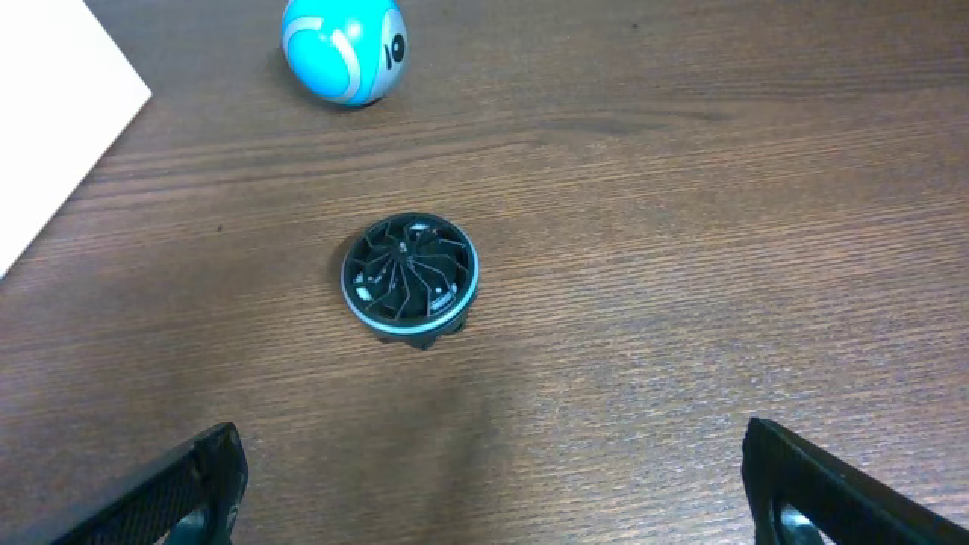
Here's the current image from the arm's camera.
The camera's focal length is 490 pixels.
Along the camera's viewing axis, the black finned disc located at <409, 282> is 18.4 cm out.
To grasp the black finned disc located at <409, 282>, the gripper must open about 5.3 cm.
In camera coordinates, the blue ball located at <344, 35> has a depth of 21.9 cm.
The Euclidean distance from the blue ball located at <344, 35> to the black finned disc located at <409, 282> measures 12.0 cm.
